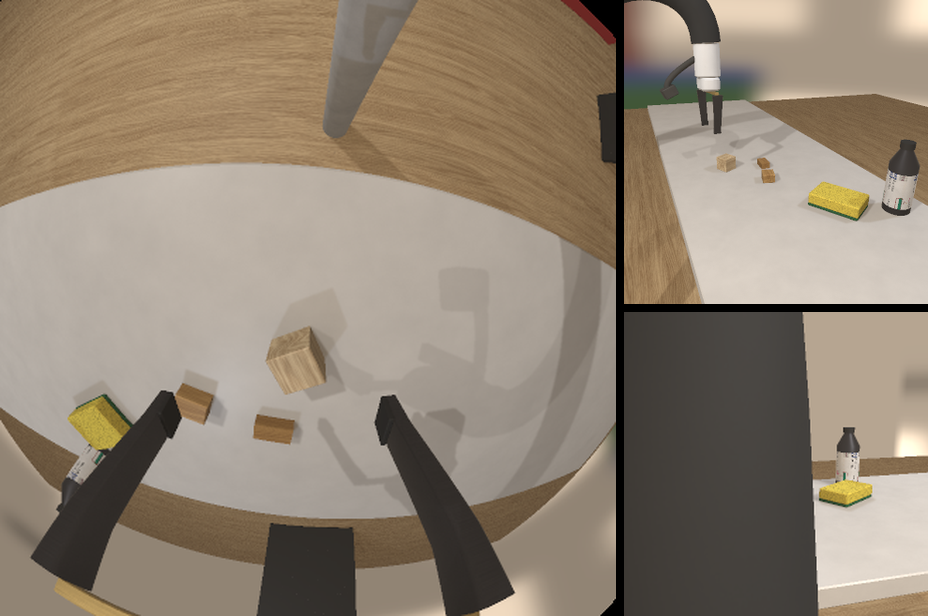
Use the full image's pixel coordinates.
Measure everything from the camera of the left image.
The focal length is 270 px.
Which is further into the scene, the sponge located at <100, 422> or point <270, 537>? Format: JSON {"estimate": "point <270, 537>"}
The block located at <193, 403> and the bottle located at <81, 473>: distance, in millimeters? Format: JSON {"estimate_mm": 303}
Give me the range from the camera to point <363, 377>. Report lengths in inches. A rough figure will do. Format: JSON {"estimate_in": 10}
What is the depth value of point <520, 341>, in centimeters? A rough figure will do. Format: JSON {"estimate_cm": 23}
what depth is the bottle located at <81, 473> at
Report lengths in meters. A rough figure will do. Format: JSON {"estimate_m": 0.26}
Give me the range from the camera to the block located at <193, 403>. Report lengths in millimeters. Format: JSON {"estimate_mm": 240}
